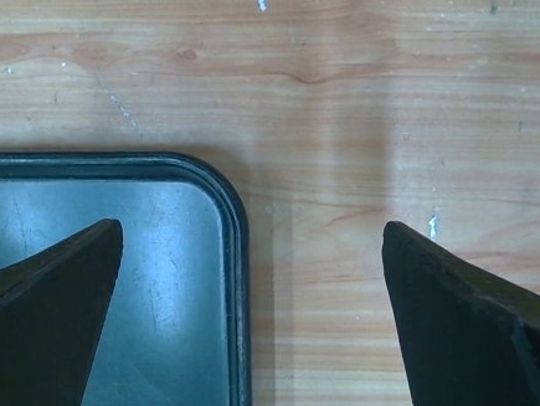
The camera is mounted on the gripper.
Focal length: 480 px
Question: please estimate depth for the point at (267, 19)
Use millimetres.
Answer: 221

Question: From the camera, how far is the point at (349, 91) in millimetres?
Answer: 223

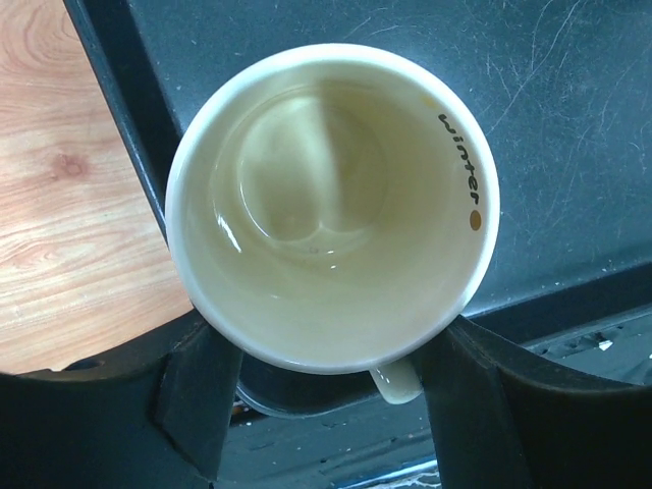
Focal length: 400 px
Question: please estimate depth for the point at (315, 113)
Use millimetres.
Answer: 134

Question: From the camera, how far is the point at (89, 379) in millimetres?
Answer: 59

